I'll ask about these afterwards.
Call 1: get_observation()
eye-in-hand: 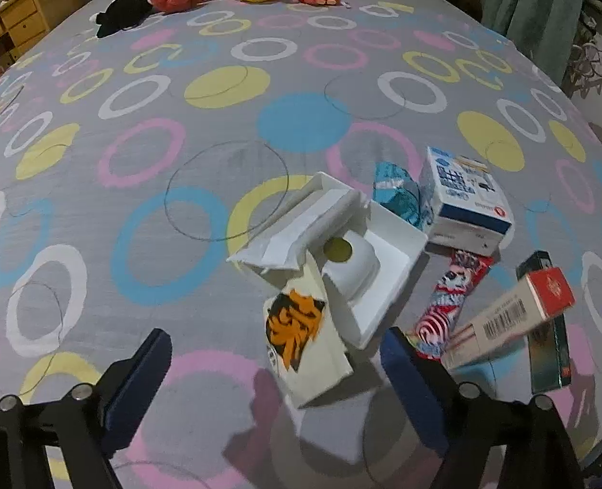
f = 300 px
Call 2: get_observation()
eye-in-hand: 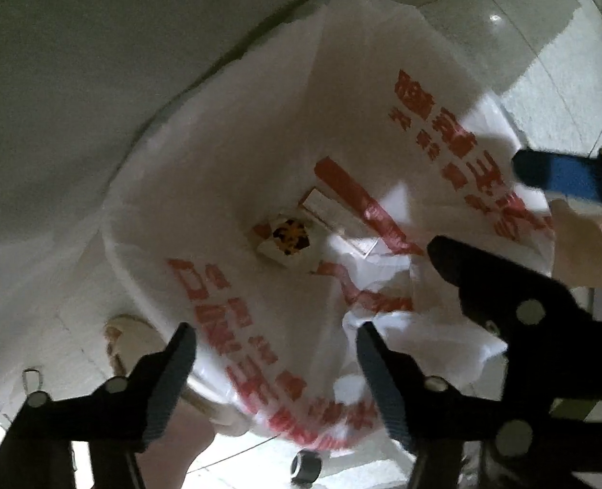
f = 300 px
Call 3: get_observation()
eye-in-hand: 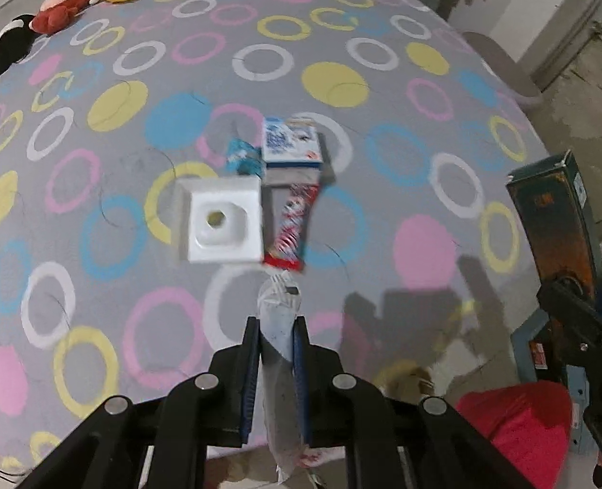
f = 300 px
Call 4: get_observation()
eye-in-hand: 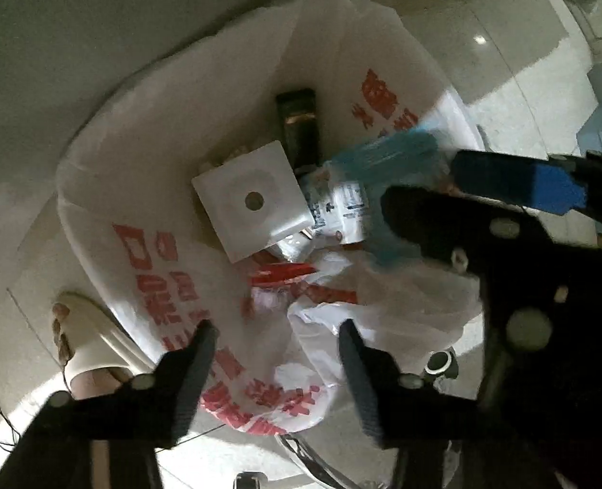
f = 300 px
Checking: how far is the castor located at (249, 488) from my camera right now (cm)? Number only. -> 38.6
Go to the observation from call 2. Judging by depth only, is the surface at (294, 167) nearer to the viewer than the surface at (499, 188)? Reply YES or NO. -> NO.
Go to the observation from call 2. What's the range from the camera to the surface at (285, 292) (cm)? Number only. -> 27.8
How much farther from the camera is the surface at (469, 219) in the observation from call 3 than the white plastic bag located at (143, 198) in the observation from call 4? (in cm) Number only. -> 18.5
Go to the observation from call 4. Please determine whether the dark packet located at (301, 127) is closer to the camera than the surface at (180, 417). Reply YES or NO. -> NO.
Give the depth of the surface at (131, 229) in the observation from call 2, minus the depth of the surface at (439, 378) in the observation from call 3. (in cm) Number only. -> -16.3
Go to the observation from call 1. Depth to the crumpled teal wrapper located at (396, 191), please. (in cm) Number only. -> 21.1
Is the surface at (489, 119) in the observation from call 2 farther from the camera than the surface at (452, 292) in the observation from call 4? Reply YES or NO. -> NO.
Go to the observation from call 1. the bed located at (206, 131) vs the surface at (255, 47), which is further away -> surface at (255, 47)
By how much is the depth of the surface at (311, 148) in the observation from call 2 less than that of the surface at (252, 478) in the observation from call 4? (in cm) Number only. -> 12.5
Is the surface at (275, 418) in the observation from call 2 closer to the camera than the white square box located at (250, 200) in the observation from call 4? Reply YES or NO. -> YES.
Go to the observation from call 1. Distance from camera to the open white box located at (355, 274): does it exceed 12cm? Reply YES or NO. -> YES.
